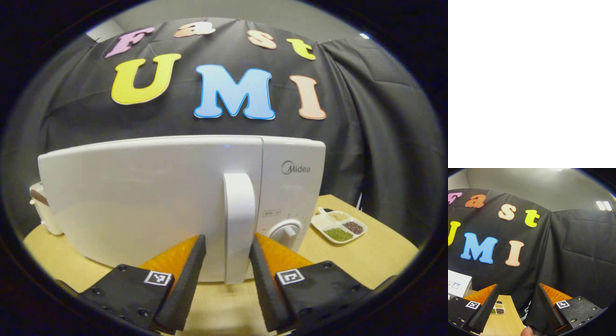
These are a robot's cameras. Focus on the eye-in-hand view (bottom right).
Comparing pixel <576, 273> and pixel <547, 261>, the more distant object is pixel <547, 261>.
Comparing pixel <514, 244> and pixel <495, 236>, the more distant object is pixel <514, 244>.
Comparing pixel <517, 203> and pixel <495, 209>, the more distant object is pixel <517, 203>.
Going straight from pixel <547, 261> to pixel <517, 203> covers 84.8 cm.
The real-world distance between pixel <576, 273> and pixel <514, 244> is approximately 67.2 cm.
